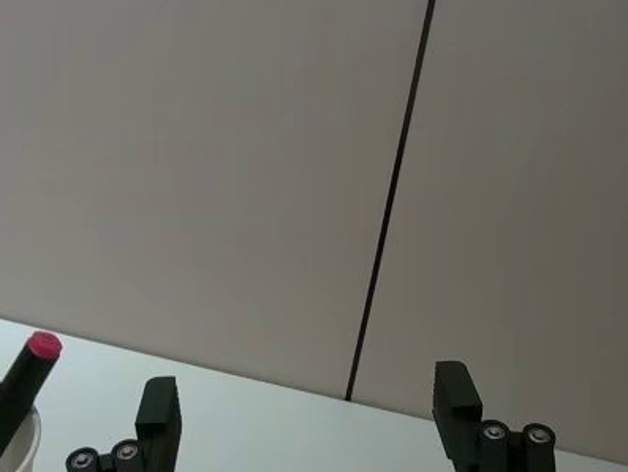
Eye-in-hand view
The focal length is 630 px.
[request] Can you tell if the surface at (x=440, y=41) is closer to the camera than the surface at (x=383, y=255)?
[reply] Yes.
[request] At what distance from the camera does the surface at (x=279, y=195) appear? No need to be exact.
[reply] It's roughly 16 in from the lens.
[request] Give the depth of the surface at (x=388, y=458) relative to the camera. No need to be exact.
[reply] Around 17 in.
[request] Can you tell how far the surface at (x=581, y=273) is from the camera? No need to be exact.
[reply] 16 in.
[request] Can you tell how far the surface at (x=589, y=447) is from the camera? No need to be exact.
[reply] Its depth is about 18 in.
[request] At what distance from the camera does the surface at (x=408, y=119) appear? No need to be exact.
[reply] Its depth is about 15 in.
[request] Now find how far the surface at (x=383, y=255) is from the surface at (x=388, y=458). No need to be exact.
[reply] Estimated: 5 in.
